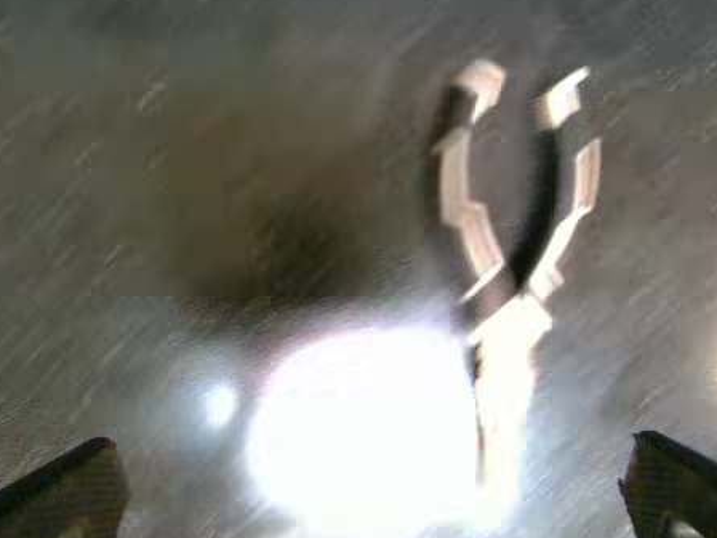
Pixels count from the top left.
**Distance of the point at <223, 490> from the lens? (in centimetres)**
19.6 centimetres

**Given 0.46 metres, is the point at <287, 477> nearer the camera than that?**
Yes

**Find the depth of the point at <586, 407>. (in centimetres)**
21.6 centimetres

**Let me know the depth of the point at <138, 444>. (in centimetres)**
19.0 centimetres

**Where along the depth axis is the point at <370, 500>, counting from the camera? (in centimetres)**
20.4 centimetres

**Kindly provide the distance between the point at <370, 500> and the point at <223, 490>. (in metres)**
0.057 metres

